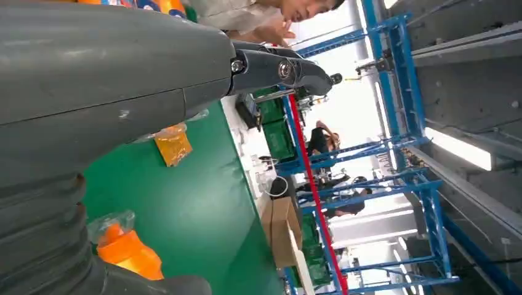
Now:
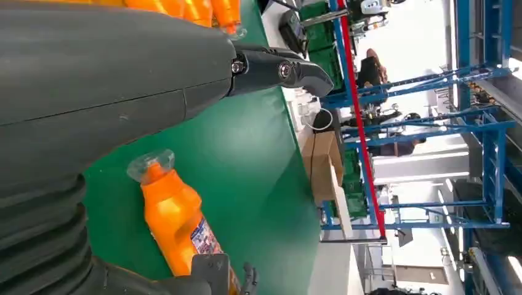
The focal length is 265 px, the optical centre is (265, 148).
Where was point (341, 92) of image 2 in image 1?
[294, 159]
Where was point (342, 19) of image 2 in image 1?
[290, 97]
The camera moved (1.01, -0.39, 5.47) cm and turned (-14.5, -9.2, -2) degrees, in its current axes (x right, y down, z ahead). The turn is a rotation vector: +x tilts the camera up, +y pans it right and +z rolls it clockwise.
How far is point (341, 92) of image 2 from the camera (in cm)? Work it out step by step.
In image 1: (294, 159)
Lens distortion: small
Without the rotation = (294, 159) rotated by (14.5, 9.2, 2) degrees = (340, 92)
Parallax in x = 340 - 341 = -1 px, too small to triangulate
Estimated depth ≈ 252.3 cm
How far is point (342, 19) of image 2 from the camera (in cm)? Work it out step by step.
In image 1: (290, 97)
Lens distortion: small
Without the rotation = (290, 97) rotated by (14.5, 9.2, 2) degrees = (342, 21)
Parallax in y = 21 - 19 = 2 px, too small to triangulate
Estimated depth ≈ 212.9 cm
